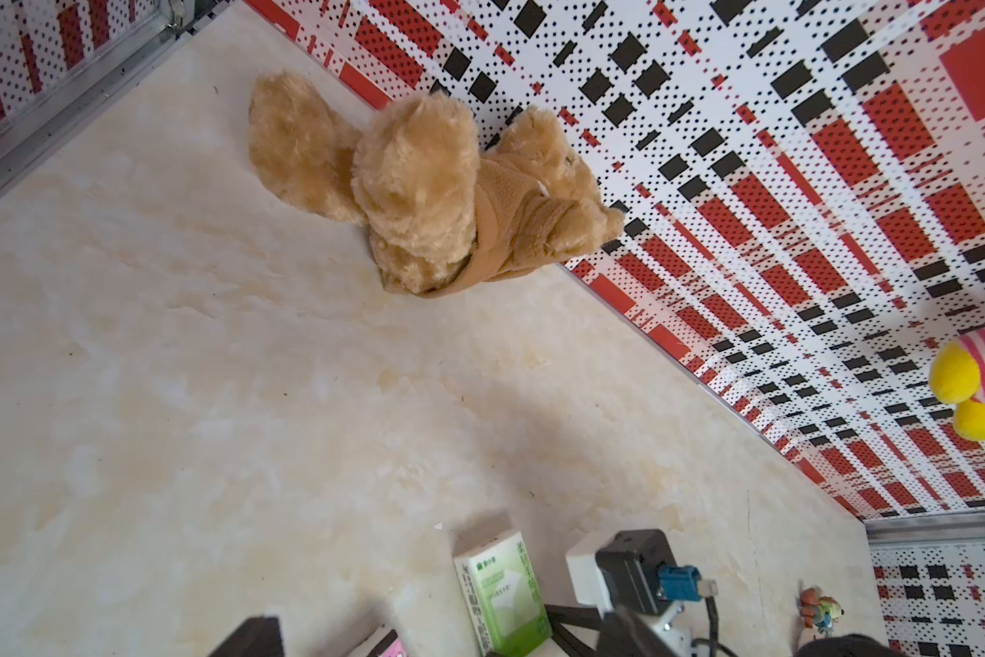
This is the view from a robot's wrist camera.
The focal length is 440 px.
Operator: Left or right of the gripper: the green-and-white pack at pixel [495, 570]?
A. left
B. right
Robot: B
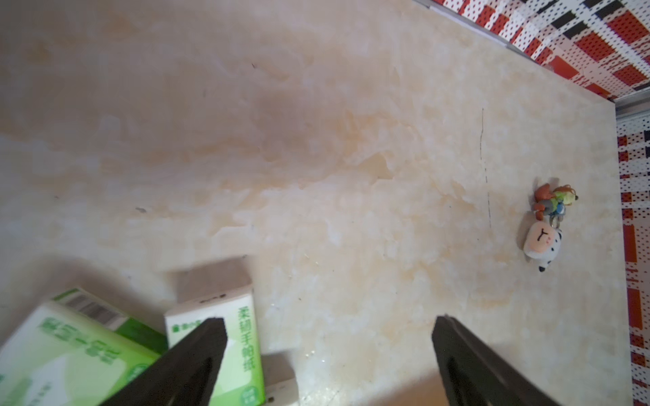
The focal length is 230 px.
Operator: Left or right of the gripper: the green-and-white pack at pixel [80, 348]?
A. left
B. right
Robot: A
